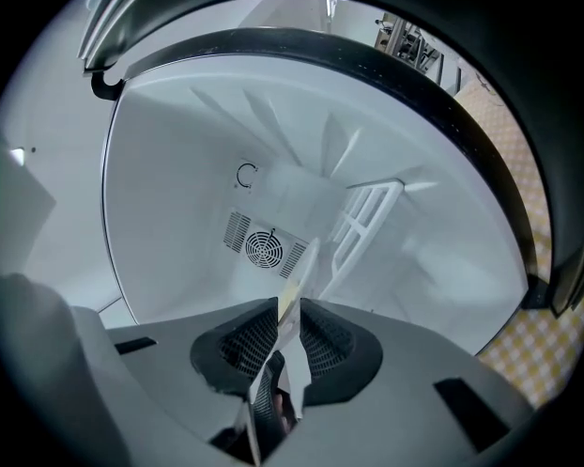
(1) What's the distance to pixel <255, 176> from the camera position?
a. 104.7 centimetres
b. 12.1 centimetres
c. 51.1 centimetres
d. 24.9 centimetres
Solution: d
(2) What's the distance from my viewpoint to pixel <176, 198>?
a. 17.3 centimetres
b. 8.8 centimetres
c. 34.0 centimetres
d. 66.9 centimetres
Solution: a
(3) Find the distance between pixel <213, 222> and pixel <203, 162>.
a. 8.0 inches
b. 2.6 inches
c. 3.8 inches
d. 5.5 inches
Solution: d
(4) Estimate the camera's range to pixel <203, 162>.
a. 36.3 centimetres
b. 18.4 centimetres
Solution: b
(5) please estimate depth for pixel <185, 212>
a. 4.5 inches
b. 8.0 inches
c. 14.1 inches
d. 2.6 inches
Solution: b
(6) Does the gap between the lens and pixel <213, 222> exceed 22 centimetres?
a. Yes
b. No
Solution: a
